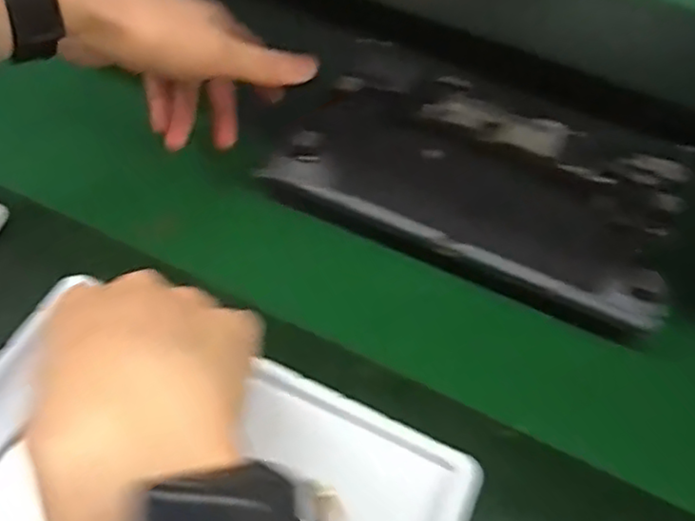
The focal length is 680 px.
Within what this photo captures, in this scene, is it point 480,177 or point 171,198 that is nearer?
point 480,177

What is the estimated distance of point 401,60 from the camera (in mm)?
524

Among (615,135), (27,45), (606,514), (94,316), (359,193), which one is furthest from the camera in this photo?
(615,135)

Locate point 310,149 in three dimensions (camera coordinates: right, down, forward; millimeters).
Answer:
(-25, -75, 457)

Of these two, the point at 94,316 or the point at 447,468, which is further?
the point at 447,468

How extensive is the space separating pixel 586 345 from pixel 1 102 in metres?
0.476

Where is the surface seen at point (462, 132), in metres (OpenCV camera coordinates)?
(0.081, -0.091, 0.482)

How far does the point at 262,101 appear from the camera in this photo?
1.548ft

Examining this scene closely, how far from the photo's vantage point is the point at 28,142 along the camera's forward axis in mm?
478

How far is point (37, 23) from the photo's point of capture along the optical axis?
0.995ft

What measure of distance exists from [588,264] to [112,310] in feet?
0.975

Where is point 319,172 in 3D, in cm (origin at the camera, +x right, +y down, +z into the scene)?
(-1.8, -5.8, 44.7)

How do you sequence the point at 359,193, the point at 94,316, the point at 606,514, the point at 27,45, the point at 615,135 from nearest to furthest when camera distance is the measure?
the point at 94,316, the point at 27,45, the point at 606,514, the point at 359,193, the point at 615,135

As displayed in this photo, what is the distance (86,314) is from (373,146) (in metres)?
0.269

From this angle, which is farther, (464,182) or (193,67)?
(464,182)

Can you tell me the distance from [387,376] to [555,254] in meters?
0.138

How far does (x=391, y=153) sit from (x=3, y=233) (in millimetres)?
256

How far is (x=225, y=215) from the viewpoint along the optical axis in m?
0.528

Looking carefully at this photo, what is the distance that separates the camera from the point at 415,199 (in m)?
0.446

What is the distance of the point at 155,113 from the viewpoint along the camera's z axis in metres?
0.439

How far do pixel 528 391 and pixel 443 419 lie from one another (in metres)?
0.205

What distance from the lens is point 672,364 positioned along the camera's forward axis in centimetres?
51.0

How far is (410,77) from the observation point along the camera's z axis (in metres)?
0.512
